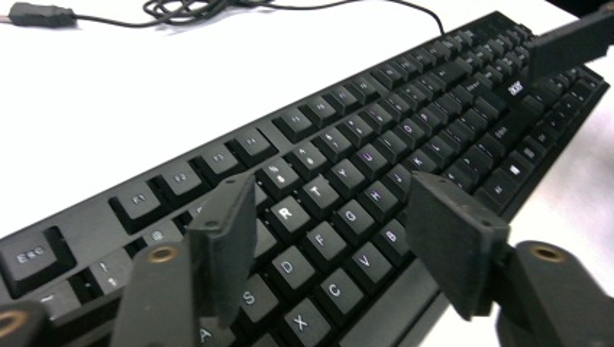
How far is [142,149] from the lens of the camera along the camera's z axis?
16.6 centimetres

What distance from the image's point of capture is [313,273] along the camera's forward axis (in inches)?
4.95

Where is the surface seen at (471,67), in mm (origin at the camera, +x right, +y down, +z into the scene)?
(127, -82, 241)

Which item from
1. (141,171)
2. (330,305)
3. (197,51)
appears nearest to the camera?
(330,305)

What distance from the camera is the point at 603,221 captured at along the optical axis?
20.5cm

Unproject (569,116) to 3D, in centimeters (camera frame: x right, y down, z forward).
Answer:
(19.9, -4.4, 23.6)

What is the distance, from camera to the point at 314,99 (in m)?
0.182

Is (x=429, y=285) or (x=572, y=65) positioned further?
(x=572, y=65)

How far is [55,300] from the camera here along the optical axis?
4.06 inches

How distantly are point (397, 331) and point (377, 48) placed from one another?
227 mm

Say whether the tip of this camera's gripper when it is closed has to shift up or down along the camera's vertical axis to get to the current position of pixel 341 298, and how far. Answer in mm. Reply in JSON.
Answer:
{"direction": "down", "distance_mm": 42}

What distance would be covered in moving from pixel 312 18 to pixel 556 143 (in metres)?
0.215

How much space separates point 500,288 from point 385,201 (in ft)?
0.276

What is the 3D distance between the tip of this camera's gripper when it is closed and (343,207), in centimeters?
3.4

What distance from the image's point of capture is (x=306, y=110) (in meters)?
0.178

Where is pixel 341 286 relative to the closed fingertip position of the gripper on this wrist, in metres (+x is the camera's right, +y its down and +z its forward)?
(0.004, 0.038, 0.012)

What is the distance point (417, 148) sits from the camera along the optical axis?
0.609 ft

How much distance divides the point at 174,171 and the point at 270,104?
0.288 ft

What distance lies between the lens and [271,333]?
0.369 feet

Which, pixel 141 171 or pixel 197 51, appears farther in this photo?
pixel 197 51

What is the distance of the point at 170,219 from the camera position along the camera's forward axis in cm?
12.8

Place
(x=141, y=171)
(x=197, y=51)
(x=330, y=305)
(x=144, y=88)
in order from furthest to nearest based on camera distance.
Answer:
(x=197, y=51) > (x=144, y=88) > (x=141, y=171) > (x=330, y=305)

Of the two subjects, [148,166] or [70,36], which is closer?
[148,166]

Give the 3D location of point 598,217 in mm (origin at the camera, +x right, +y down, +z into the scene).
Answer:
(193, 29, 207)

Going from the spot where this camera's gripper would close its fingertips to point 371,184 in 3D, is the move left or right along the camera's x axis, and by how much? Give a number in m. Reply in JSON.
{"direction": "right", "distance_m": 0.024}

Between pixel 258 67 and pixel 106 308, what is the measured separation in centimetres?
19.3

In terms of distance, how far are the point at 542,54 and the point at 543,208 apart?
0.098 metres
